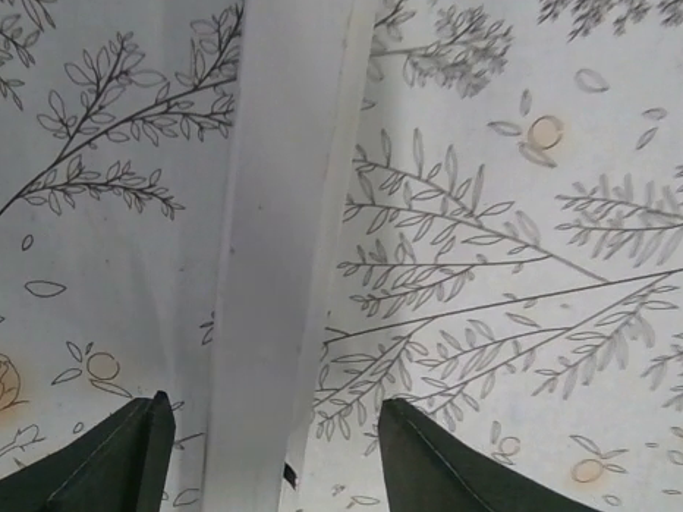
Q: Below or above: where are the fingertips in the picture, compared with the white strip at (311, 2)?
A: Below.
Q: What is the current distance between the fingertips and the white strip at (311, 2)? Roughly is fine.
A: About 3 inches.
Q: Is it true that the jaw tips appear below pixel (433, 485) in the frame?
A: No.
